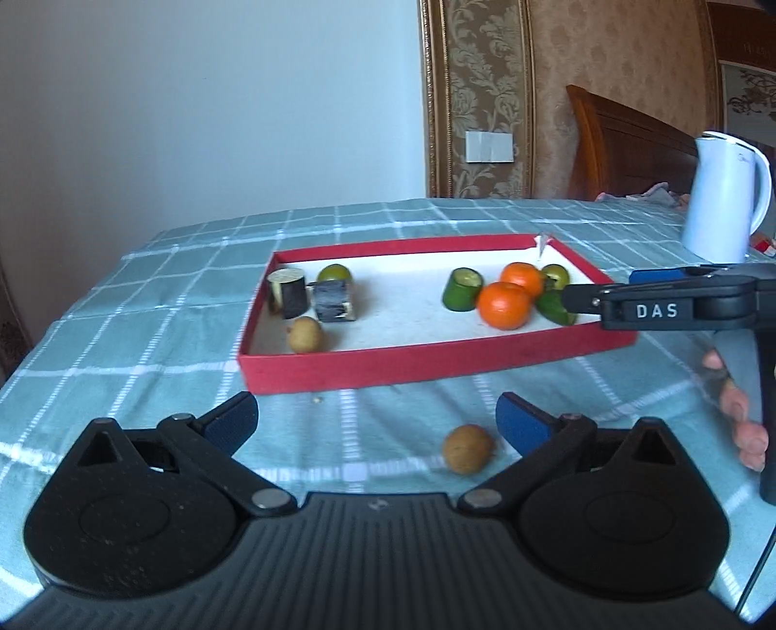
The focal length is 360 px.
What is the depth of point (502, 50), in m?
0.794
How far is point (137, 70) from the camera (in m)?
0.563
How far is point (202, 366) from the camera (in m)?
0.256
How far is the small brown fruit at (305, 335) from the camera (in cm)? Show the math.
True span: about 2.6 cm
Endpoints: (287, 335), (324, 335)
Span in pixels = 324 - 287 = 37 px
Depth = focal length * true span / span in pixels = 360 * 2.6 / 37 = 25.3 cm
